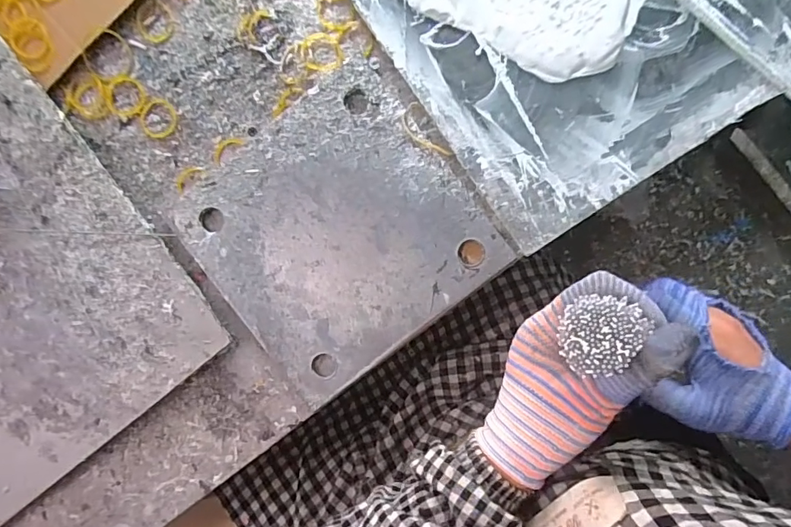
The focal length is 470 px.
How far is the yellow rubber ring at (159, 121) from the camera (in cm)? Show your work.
Endpoints: (158, 97), (158, 140)
Actual span ≈ 3.3 cm
Span in the image = 140 - 97 = 43 px
Distance from the camera = focal length * actual span / span in the image = 470 * 3.3 / 43 = 36.1 cm
